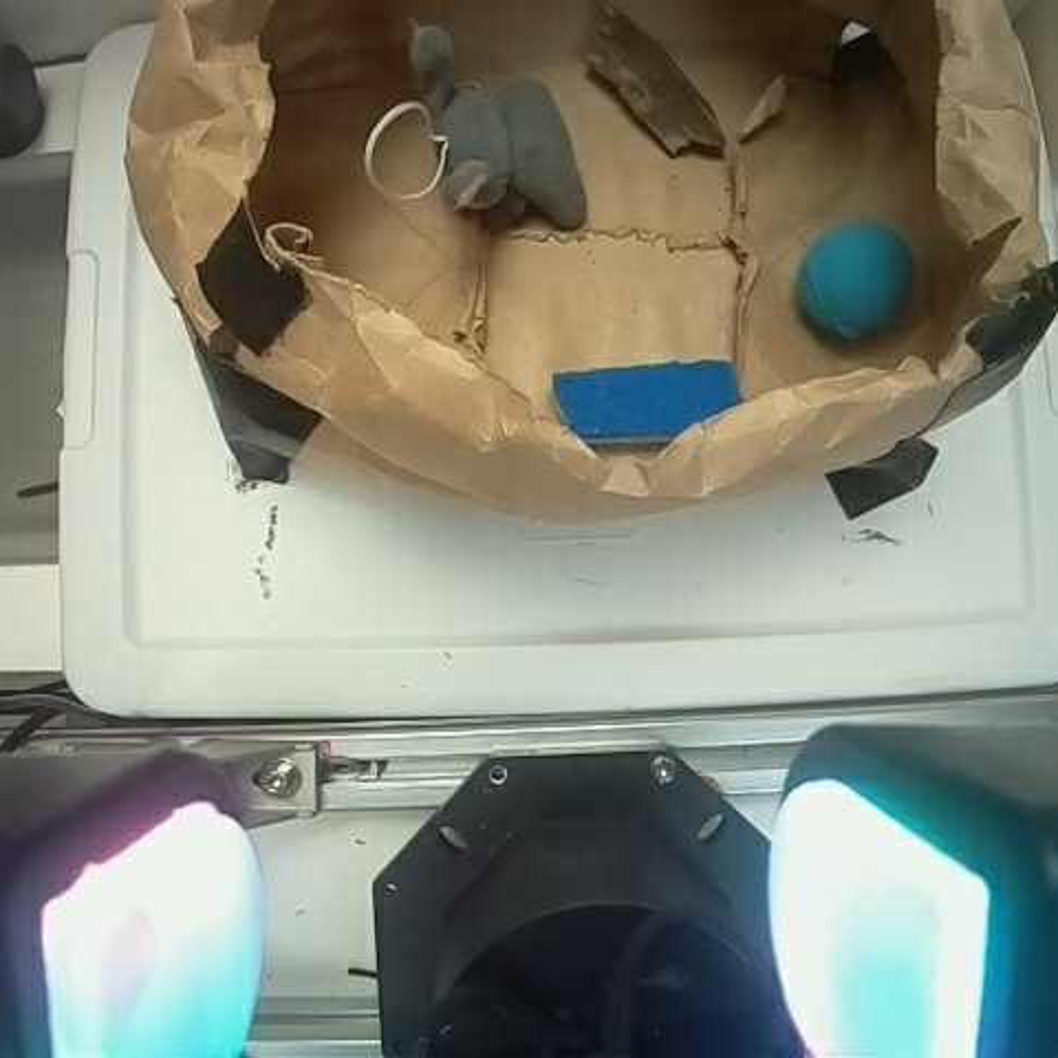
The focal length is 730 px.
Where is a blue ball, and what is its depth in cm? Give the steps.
Location: (856, 276)
Opposite edges: (857, 225), (857, 338)
Size in the image = 338 - 225 = 113 px
Physical size ≈ 4.2 cm
Distance from the camera = focal length · physical size / size in the image = 730 · 4.2 / 113 = 27.1 cm
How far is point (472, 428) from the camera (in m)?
0.16
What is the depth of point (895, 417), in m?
0.17
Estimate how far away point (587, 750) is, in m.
0.27
